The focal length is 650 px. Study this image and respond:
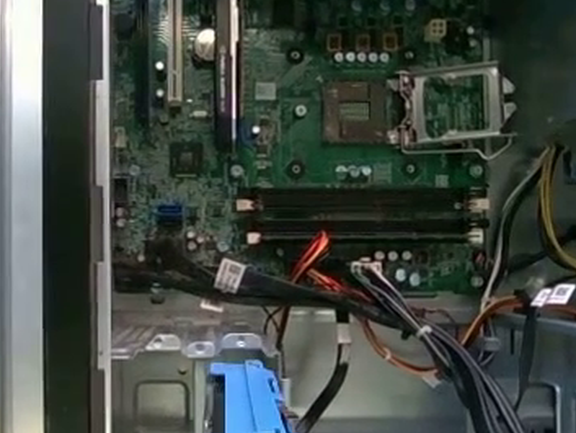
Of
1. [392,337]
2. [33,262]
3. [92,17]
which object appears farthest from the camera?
[392,337]

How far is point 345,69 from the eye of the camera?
43.7cm

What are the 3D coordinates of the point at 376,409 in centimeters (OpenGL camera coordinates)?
(5.9, -13.1, -44.2)

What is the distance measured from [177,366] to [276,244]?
0.348ft

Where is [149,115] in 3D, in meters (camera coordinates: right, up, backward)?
(-0.090, 0.065, -0.416)

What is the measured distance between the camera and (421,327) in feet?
1.190

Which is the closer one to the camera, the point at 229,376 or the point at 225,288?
the point at 229,376

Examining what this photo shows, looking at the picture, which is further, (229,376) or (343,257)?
(343,257)

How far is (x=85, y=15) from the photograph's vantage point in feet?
0.857

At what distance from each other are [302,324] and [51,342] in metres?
0.215

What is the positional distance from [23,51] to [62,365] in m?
0.260

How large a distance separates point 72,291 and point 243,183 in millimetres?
186

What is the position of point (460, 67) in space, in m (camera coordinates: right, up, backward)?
(0.107, 0.093, -0.429)

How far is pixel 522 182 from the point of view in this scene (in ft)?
1.439

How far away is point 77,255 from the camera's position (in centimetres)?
25.6

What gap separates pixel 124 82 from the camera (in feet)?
1.375

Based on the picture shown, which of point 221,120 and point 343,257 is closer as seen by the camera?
point 221,120

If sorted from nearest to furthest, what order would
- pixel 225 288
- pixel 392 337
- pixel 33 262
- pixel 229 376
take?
1. pixel 229 376
2. pixel 225 288
3. pixel 33 262
4. pixel 392 337

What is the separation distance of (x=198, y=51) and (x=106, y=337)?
0.224 m

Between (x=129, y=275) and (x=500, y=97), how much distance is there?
0.252 m

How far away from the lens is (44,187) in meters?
0.255

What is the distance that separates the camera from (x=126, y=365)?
419mm

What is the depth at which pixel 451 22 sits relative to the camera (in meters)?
0.448
